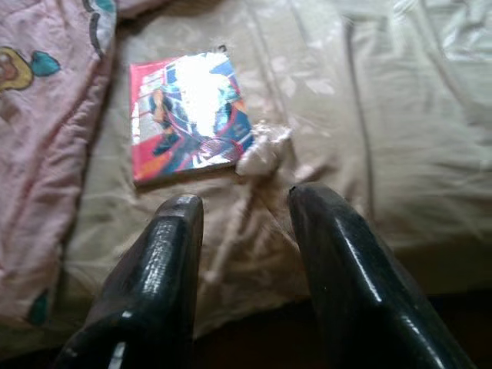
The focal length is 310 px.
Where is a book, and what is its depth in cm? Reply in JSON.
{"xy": [190, 123], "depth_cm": 40.5}
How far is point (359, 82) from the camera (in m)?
0.445
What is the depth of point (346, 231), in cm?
6.7
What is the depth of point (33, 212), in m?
0.333
